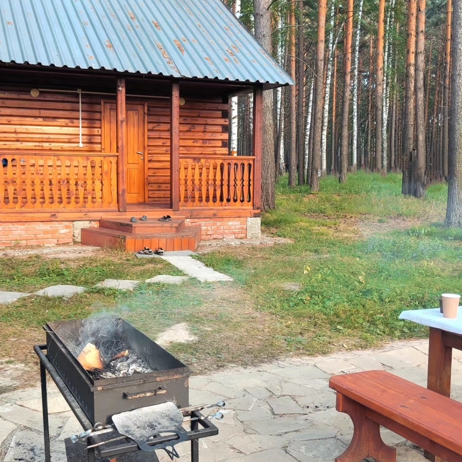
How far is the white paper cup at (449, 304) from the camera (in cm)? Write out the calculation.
Edge pixels: (450, 293), (450, 318)
Physical size ≈ 14.3 cm
Size in the image = 318 - 293 = 25 px
Focal length ≈ 580 px
Distance from the camera = focal length × physical size / size in the image = 580 × 14.3 / 25 = 331.8 cm
